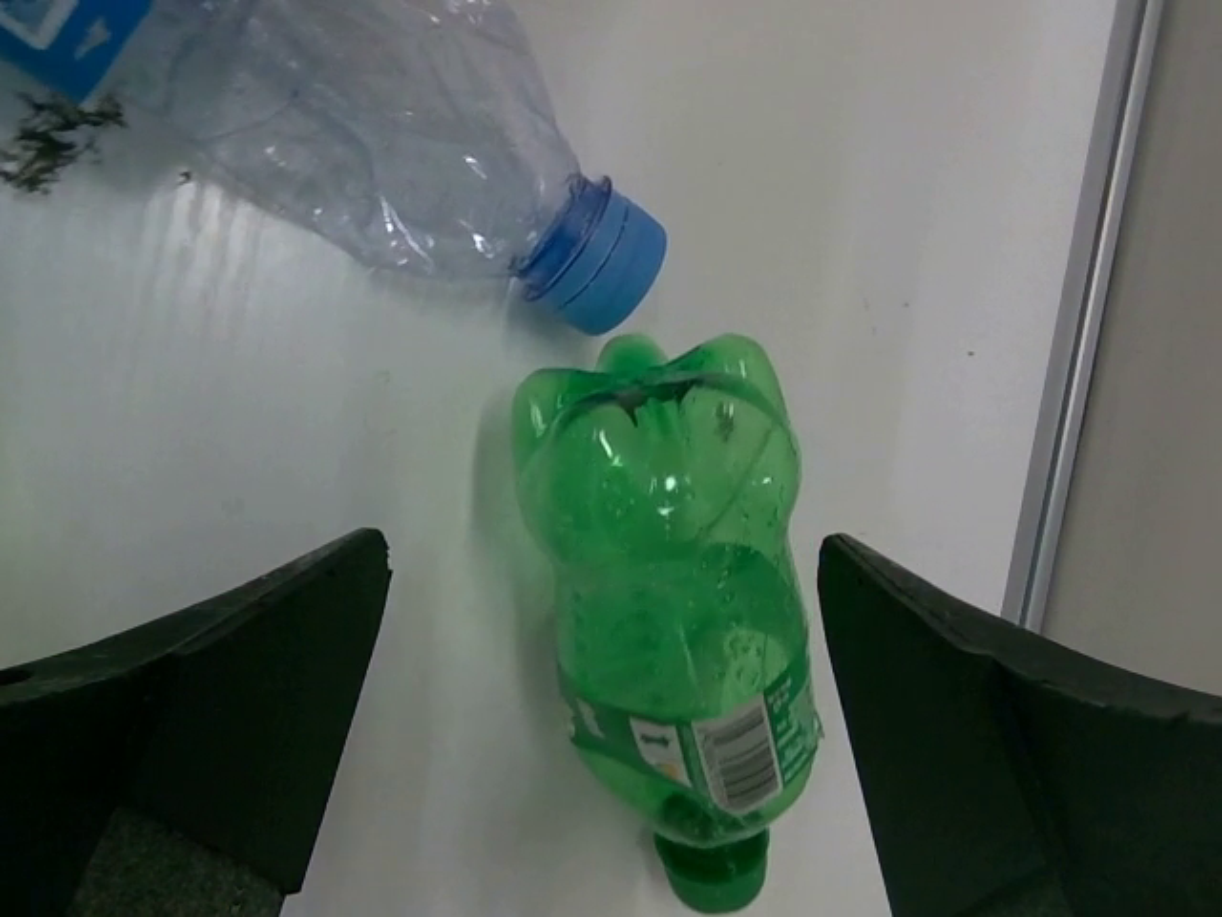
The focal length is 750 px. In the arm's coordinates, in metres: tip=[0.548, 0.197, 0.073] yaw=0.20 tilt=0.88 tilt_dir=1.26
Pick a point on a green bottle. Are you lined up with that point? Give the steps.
Green bottle: pixel (669, 631)
Where the gripper would land, going straight down: (597, 548)
Offset right in the image ~ 0.013 m
Offset up in the image ~ -0.018 m
Image right, in the arm's axes = (cos(yaw), sin(yaw)) = (cos(0.20), sin(0.20)) = (0.980, 0.199)
Image up, in the arm's axes = (-sin(yaw), cos(yaw)) = (-0.199, 0.980)
Move = offset right * image right + offset up * image up = 0.013 * (0.980, 0.199) + (-0.018) * (-0.199, 0.980) = (0.016, -0.015) m
Target = tip + move = (0.548, 0.197) + (0.016, -0.015) = (0.564, 0.182) m
Length of the move = sqrt(0.016**2 + (-0.015)**2) = 0.022 m
Lined up (within 0.02 m)? 0.022 >= 0.02, so no
